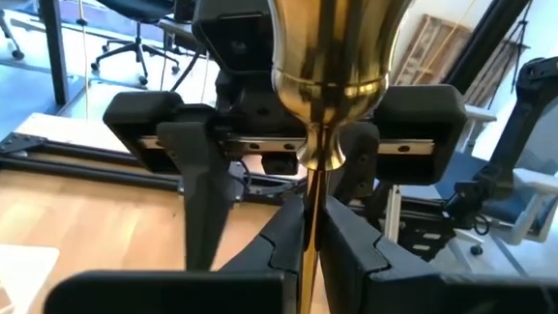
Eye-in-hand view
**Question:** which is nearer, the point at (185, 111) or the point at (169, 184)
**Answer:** Closer: the point at (185, 111)

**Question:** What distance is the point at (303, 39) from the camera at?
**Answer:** Depth: 7.1cm.

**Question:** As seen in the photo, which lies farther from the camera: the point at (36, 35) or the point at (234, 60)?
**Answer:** My answer is the point at (36, 35).

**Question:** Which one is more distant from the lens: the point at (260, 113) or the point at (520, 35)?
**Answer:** The farther one is the point at (520, 35).

